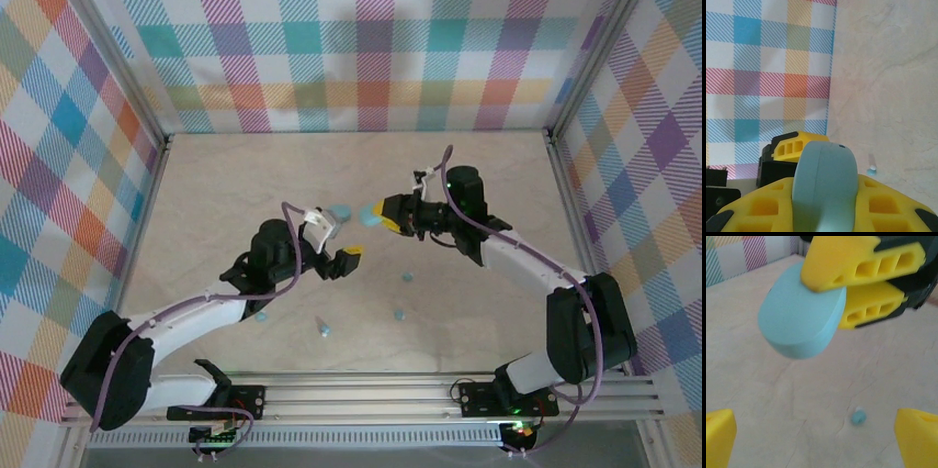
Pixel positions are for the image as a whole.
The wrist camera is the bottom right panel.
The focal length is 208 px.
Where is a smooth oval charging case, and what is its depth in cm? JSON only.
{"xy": [796, 322], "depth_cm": 10.2}
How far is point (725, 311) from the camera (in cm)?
46.6
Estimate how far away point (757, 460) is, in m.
0.248
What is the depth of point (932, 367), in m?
0.388
